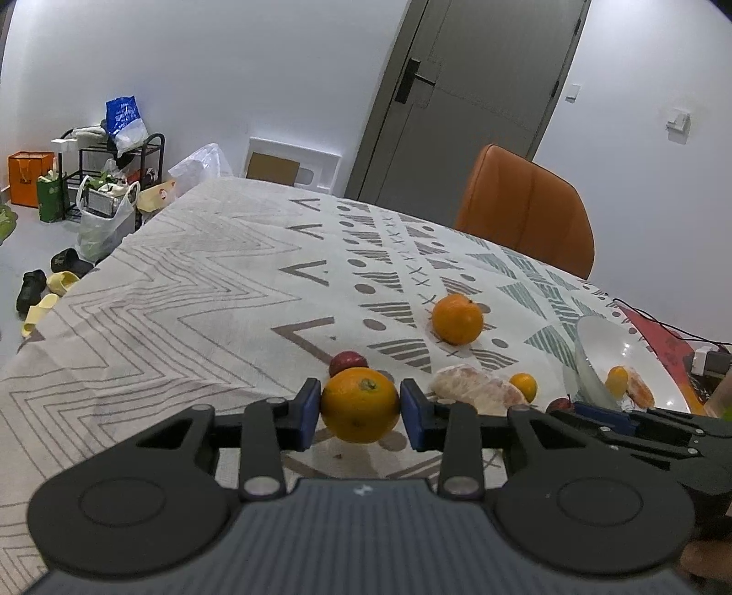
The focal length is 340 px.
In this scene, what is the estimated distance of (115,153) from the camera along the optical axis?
4.037 feet

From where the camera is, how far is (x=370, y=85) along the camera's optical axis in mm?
1346

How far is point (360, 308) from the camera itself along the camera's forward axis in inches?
10.61

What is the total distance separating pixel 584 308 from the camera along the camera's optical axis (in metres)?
0.445

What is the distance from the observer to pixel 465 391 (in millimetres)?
219

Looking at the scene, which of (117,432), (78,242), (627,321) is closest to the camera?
(117,432)

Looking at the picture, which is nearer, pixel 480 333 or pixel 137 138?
pixel 480 333

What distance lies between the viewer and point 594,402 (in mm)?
244

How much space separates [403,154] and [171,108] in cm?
121.4

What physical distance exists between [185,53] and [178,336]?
67.75 inches

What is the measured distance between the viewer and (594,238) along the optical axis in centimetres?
111.5

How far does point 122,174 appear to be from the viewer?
128.7 centimetres

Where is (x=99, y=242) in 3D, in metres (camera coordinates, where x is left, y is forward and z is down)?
(1.185, 1.174, -0.284)

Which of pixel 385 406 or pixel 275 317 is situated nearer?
pixel 385 406

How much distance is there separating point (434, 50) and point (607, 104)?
834 millimetres

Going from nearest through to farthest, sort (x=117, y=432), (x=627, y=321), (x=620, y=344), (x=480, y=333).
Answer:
(x=117, y=432) < (x=480, y=333) < (x=620, y=344) < (x=627, y=321)

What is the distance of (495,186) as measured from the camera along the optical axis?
27.42 inches

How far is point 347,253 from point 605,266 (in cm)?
117.7

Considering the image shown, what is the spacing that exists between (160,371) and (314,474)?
0.337 ft

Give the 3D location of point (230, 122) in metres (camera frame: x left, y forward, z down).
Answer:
(0.640, 1.390, -0.887)

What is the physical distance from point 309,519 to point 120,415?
144mm

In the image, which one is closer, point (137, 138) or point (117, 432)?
point (117, 432)

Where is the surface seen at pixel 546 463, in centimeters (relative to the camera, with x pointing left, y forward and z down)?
(-4.0, 6.1, 3.5)
